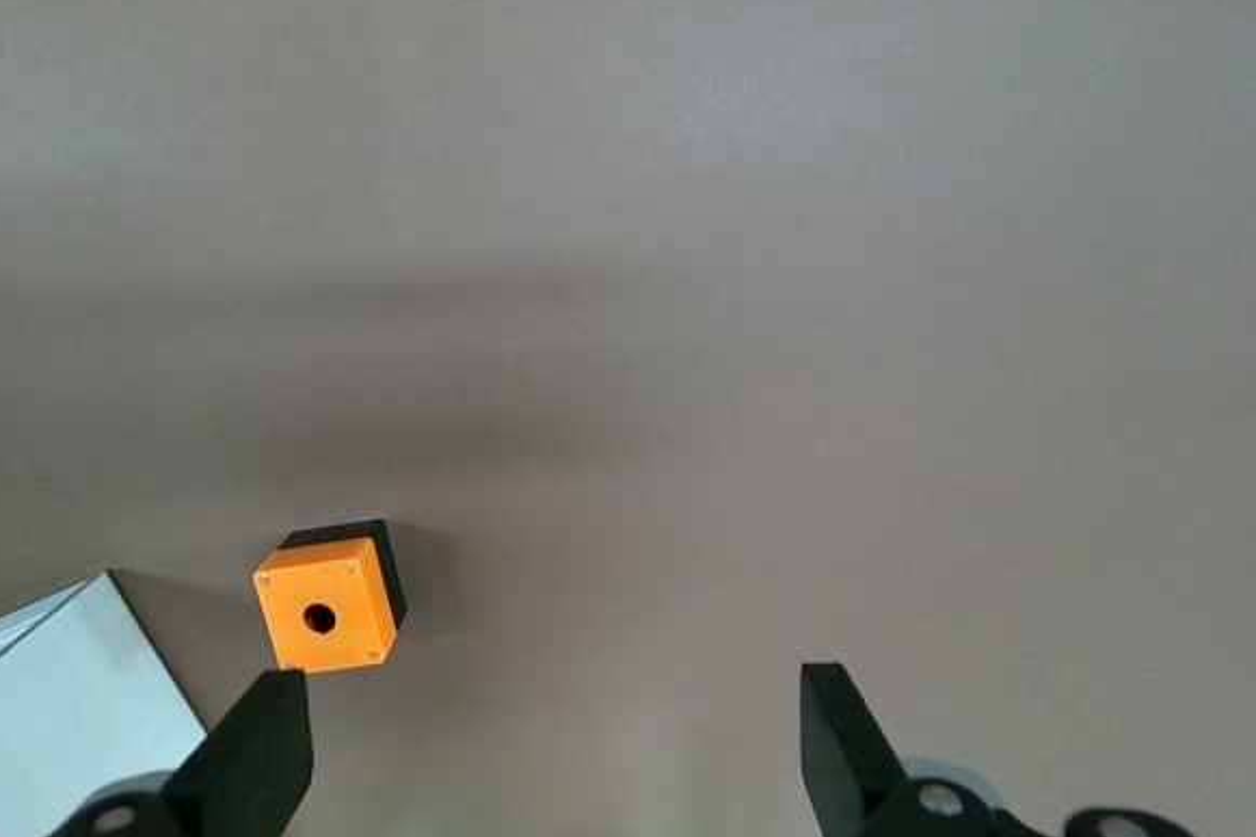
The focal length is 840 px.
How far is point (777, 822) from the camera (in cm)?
65.2
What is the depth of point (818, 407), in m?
0.569
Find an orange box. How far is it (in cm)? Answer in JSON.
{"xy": [329, 587], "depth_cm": 53.8}
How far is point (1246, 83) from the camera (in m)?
0.513
